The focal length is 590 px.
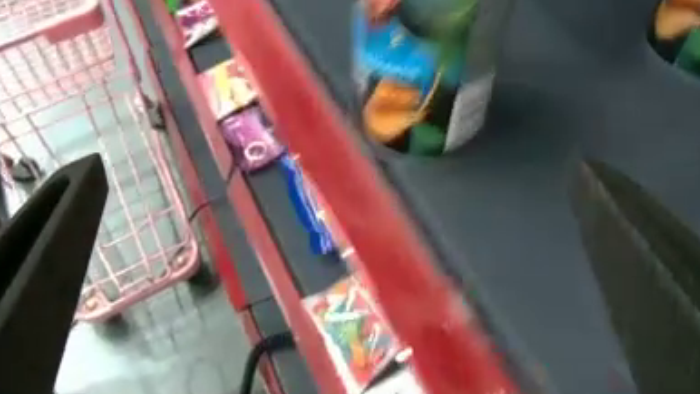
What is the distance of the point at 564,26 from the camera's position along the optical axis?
14.05 inches

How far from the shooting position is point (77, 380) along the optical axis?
1.223 m

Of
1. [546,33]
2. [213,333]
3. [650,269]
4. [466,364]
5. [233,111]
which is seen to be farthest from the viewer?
[213,333]

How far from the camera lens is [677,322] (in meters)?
0.092

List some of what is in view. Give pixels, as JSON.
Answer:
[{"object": "wire cart", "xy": [73, 51]}]

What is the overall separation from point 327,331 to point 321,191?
0.383m

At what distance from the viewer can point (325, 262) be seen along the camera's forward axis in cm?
72.3

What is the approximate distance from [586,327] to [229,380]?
1092mm

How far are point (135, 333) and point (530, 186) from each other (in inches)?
46.94

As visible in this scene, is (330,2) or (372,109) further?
(330,2)

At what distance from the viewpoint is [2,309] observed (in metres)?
0.079

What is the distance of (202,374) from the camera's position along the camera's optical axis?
1.221m

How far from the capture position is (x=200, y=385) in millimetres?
1209

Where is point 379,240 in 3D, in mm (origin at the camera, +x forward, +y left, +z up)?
(273, -12, -20)

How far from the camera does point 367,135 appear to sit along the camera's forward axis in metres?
0.290

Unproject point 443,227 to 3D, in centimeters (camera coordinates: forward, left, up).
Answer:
(25.4, -3.8, -1.3)

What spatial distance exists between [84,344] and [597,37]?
124.9 cm
